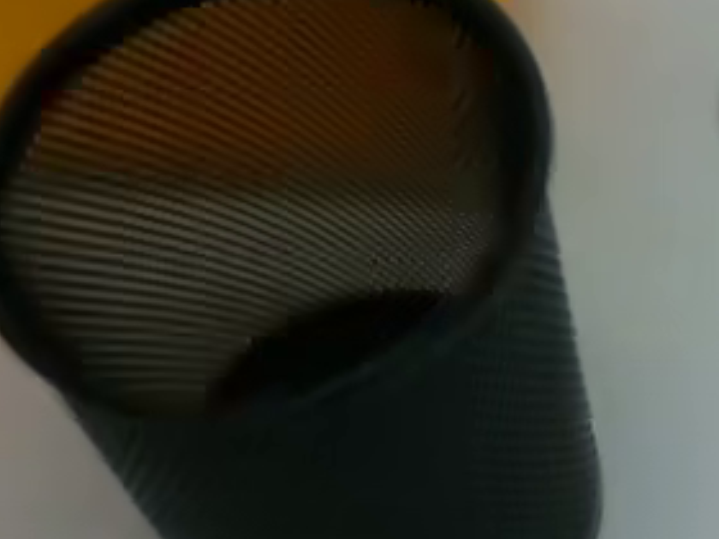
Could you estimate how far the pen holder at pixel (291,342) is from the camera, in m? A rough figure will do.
0.31 m
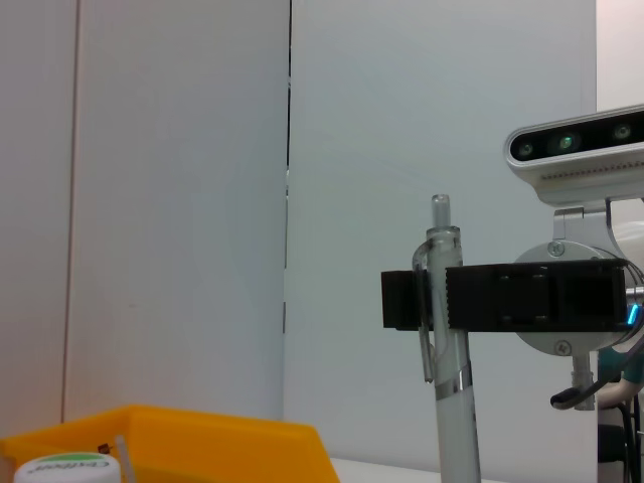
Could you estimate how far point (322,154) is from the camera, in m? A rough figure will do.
0.86 m
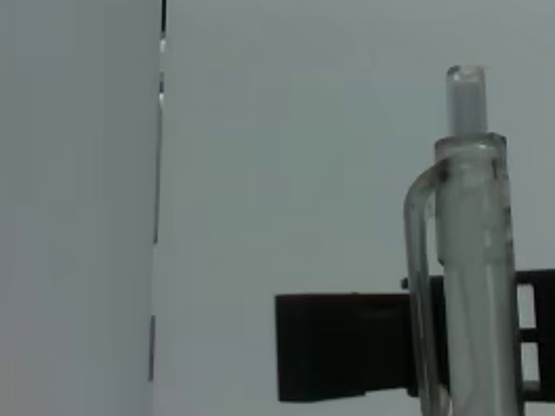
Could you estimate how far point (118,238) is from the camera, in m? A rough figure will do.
0.82 m
